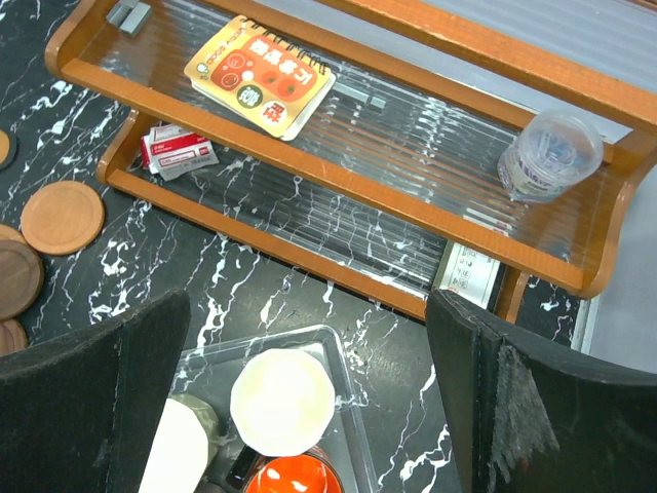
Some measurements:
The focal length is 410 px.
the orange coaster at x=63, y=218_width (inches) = 3.6
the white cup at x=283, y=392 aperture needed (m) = 0.083
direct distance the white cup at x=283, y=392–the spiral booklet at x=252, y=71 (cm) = 27.2
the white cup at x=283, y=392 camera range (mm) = 331
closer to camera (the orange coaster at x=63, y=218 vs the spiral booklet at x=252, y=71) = spiral booklet
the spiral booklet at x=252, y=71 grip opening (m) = 0.111
